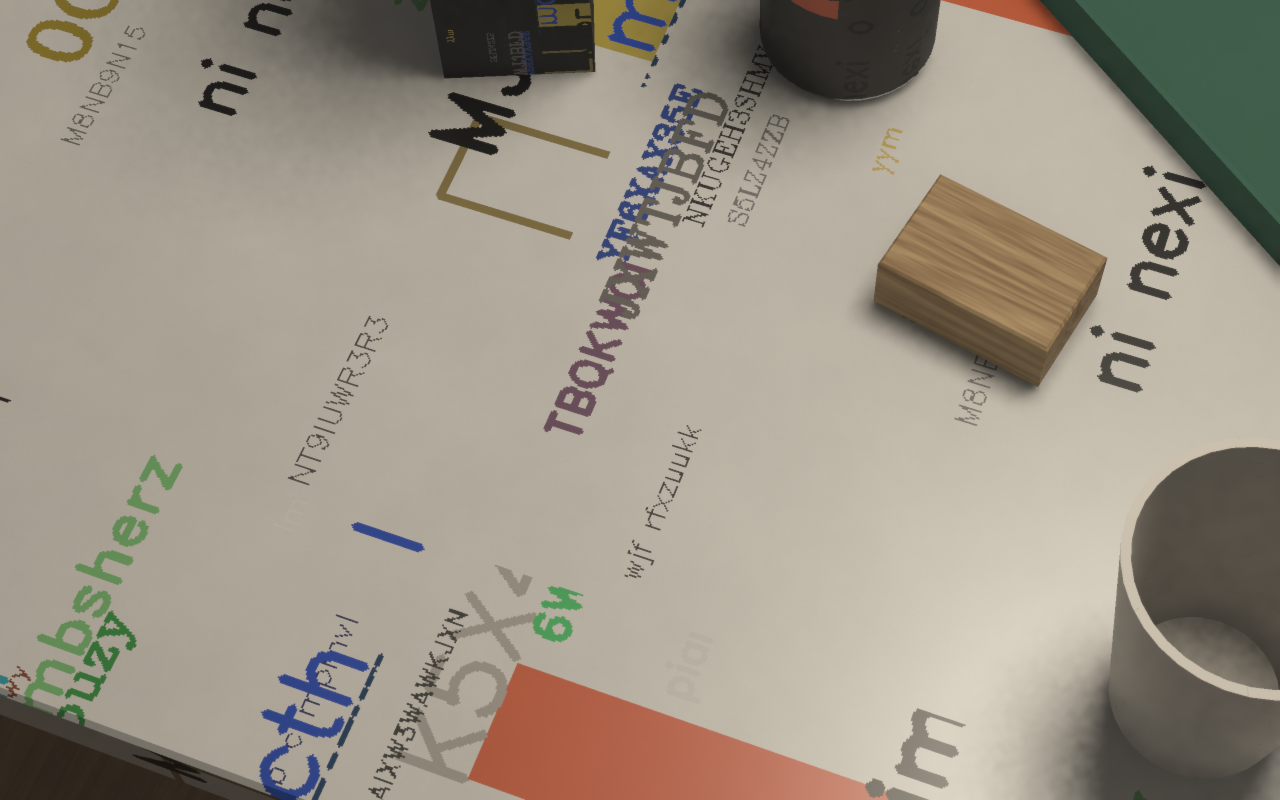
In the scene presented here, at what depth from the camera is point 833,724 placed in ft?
2.35

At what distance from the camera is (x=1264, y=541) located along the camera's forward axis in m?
0.68

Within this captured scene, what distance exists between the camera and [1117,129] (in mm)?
822

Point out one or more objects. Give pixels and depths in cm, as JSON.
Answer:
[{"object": "block", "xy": [989, 279], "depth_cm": 76.3}]

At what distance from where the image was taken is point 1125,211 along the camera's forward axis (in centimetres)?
80.5

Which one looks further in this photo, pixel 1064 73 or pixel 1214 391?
pixel 1064 73

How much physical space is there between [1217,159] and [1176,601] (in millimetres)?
172

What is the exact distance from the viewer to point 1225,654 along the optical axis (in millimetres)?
720

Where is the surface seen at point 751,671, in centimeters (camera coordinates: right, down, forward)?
(3.6, 8.8, 72.7)

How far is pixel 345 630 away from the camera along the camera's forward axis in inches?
29.07

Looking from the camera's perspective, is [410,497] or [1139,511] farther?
[410,497]

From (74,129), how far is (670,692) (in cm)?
31.6

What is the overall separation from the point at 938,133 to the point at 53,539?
0.35 metres

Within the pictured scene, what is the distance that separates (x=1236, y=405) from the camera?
2.516ft

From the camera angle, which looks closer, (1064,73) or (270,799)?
(270,799)

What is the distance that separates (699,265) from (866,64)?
9.5 centimetres

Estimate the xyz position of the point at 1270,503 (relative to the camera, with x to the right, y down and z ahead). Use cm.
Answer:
(18.8, 3.1, 66.7)

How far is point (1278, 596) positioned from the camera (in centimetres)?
69.7
